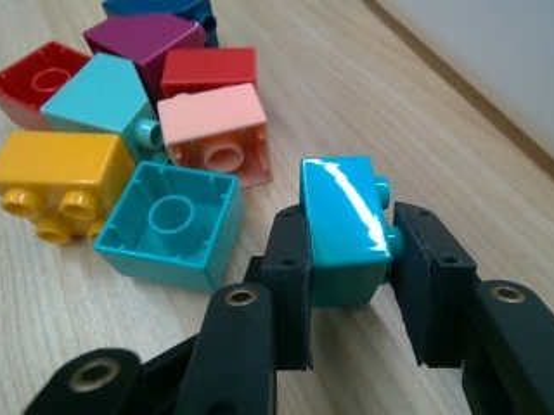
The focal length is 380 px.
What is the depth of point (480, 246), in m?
0.13
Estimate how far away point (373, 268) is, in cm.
8.1
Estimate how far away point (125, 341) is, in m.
0.11
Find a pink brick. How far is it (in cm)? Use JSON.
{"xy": [217, 132], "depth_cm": 11.4}
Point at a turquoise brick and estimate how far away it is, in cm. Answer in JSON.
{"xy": [345, 227], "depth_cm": 8.2}
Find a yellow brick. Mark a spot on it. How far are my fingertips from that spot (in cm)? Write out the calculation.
Where the fingertips would meet: pixel (351, 236), depth: about 11.2 cm
Yellow brick: pixel (57, 178), depth: about 10.1 cm
Forward = object depth - fingertip depth = 10.1 - 11.2 = -1.1 cm
Right of the fingertips: about -8.0 cm
Down from the fingertips: about -1.6 cm
Straight-line distance = sqrt(forward^2 + right^2 + down^2) = sqrt((-1.1)^2 + (-8.0)^2 + (-1.6)^2) = 8.2 cm
